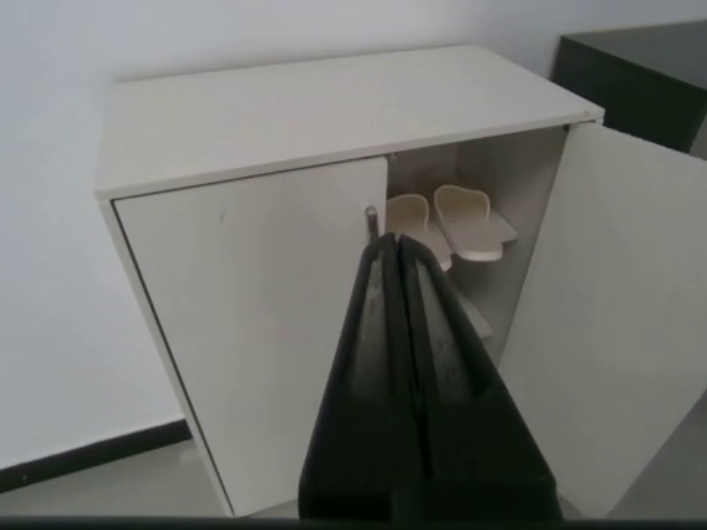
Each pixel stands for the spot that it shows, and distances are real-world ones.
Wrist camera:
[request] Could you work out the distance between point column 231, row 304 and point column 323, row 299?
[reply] ~3.8 inches
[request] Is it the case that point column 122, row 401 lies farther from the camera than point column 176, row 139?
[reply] yes
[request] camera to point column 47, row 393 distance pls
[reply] ~32.6 inches
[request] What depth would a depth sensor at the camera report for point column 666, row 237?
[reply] ~19.7 inches
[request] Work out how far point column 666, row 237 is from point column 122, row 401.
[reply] ~35.6 inches
